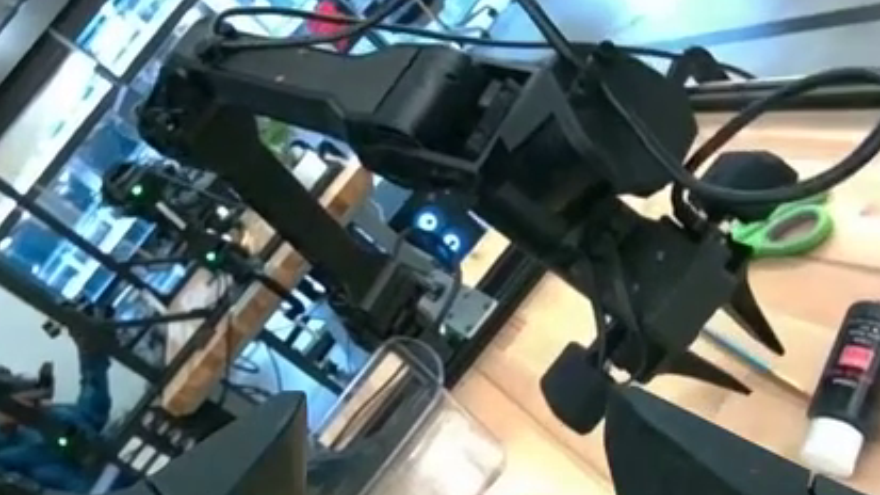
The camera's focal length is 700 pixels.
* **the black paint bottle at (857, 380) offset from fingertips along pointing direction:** 24.3 cm
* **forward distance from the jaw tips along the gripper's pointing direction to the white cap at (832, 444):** 22.4 cm
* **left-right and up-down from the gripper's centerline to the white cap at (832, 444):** right: 21.7 cm; down: 14.2 cm
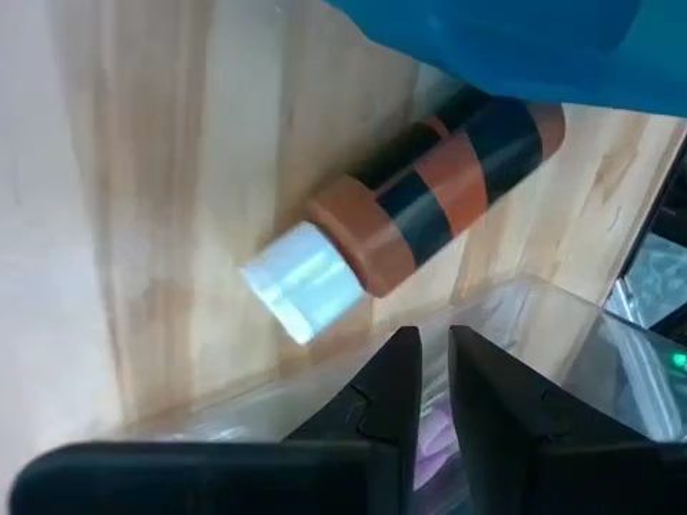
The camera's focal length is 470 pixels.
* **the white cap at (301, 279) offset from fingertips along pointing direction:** 1.1 cm
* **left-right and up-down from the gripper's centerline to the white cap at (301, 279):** left: 3.3 cm; up: 1.1 cm
